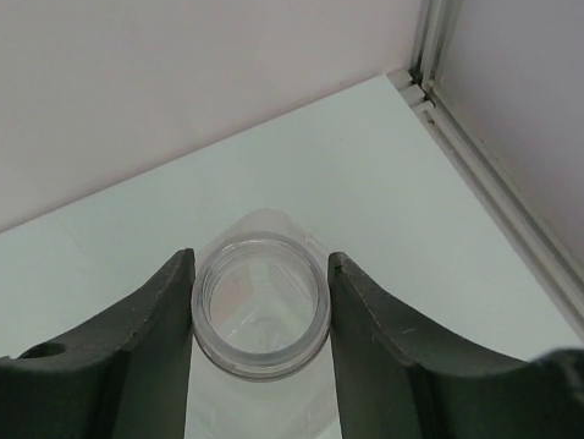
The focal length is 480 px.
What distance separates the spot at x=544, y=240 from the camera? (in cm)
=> 51.1 cm
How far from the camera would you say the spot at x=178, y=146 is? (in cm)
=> 55.8 cm
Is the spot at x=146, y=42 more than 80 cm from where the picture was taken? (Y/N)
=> N
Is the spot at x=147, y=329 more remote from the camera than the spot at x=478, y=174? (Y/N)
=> N
